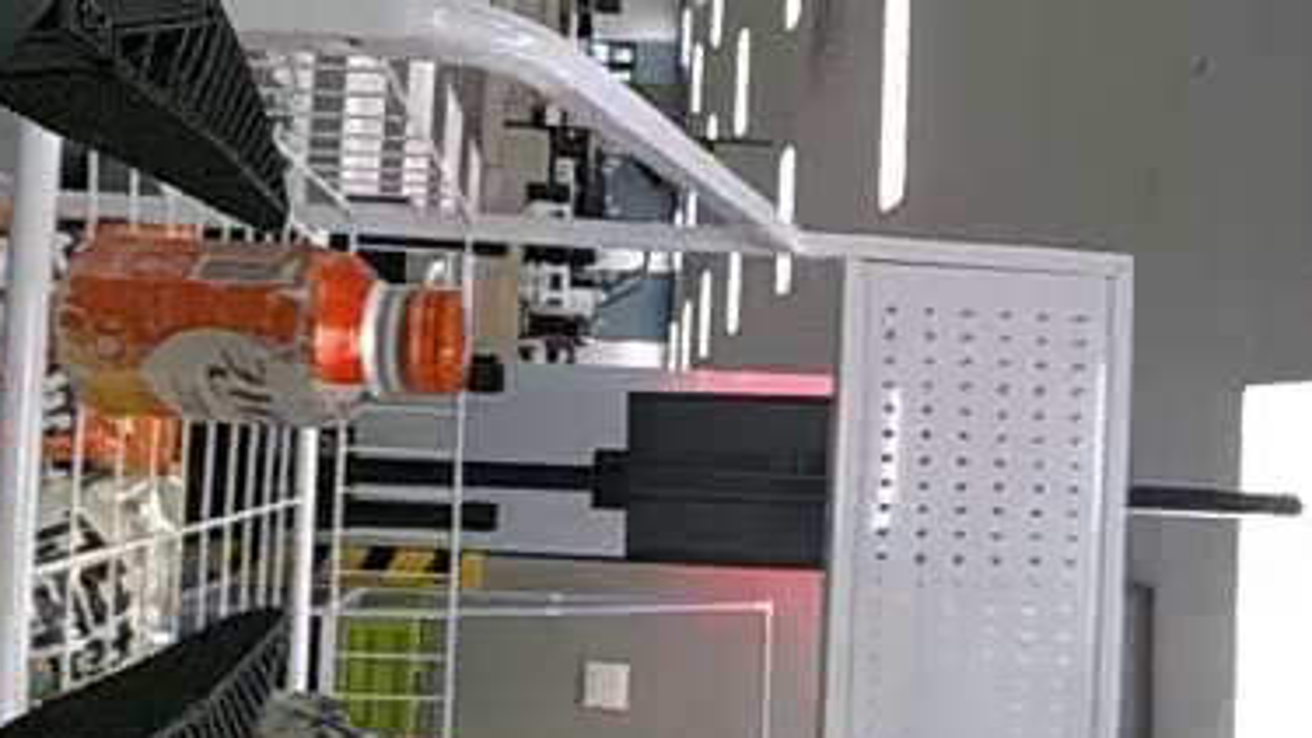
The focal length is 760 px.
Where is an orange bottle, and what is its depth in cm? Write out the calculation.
Location: (229, 334)
Opposite edges: (56, 326), (462, 342)
Apparent span = sqrt((462 - 56)^2 + (342 - 326)^2) = 406 px
Real span: about 13.3 cm
Depth = focal length * real span / apparent span = 760 * 13.3 / 406 = 24.9 cm
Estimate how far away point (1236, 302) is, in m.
1.912
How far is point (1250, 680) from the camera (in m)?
1.735
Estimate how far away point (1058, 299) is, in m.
0.489
